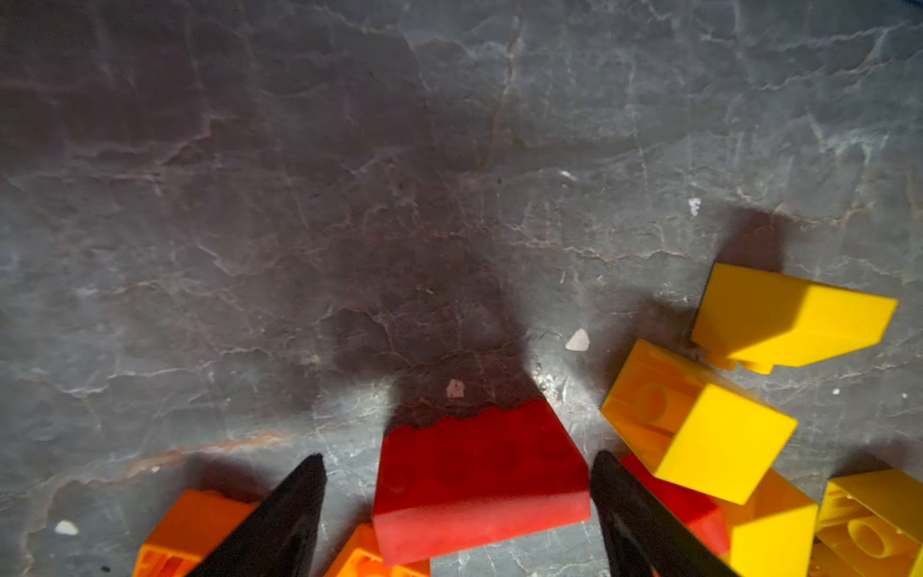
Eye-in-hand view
If the flat red brick located at (479, 479) had been mistakenly moved to exactly where the yellow block located at (699, 429) is, which way would it need to go back in the image, right or left?
=> Left.
Counting pixel columns from the left edge, does the yellow block located at (699, 429) sit in a higher-numbered column than the flat red brick located at (479, 479)?
=> Yes.
